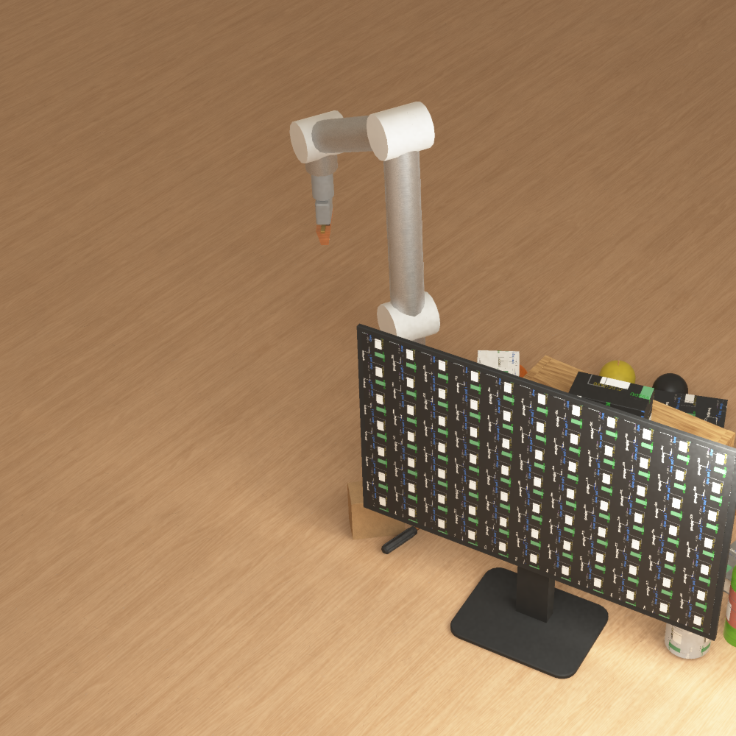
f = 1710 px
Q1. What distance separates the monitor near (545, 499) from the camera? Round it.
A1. Looking through the camera, the monitor near (545, 499) is about 2.6 m away.

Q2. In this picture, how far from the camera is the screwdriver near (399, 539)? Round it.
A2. The depth at the screwdriver near (399, 539) is 2.9 m.

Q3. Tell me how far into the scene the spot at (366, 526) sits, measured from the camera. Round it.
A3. The depth at the spot at (366, 526) is 2.9 m.

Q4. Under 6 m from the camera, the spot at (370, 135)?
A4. Yes.

